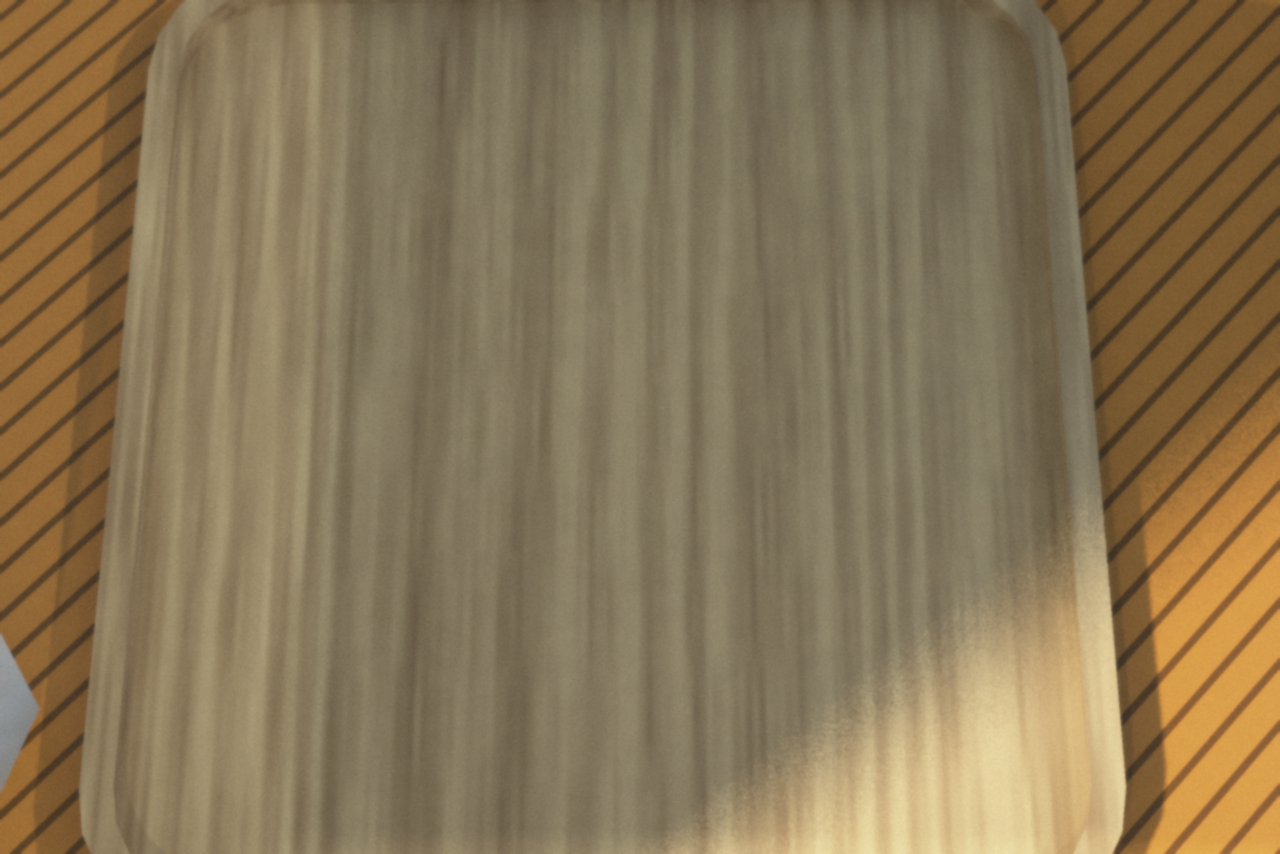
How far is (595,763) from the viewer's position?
24.69 inches

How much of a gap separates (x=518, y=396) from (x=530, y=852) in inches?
4.42

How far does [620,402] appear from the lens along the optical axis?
26.33 inches

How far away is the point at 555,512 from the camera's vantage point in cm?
65.6

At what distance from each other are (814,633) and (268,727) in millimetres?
124

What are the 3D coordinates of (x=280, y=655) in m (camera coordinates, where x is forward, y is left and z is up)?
(0.640, 0.081, -0.051)

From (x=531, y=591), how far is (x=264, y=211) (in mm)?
122

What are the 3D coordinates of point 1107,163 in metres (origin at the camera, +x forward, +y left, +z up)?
(0.702, -0.115, 0.065)

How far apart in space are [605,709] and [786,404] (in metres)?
0.09

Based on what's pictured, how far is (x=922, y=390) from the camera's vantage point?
67.0cm

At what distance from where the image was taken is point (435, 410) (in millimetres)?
668

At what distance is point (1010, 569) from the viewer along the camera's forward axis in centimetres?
64.8

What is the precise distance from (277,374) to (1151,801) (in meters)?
0.23

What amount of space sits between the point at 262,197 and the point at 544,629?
5.32 inches

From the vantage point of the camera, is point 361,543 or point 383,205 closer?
point 361,543

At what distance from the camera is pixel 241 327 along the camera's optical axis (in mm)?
679

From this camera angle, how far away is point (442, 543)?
25.67 inches

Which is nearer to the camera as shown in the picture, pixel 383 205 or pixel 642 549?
pixel 642 549

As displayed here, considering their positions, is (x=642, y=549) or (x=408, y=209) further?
(x=408, y=209)

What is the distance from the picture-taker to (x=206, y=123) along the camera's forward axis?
70.6 cm

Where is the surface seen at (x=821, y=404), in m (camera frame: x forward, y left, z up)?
(0.668, -0.043, 0.005)
